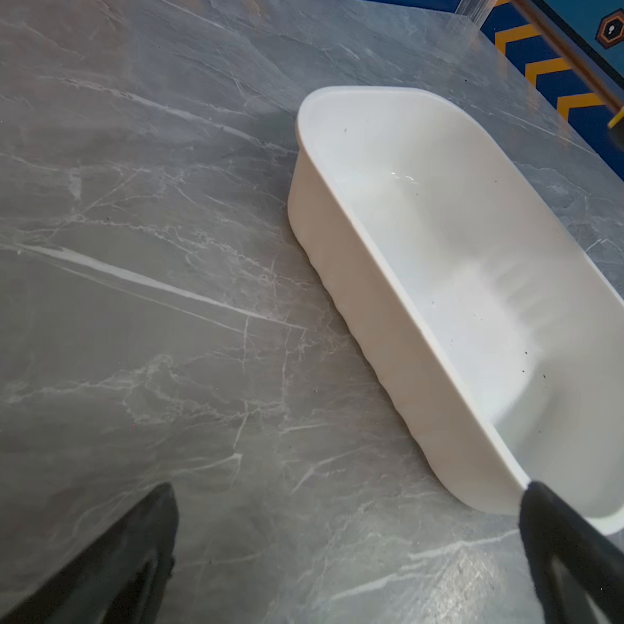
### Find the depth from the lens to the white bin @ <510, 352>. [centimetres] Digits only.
26.3

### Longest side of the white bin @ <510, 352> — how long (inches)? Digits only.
9.7

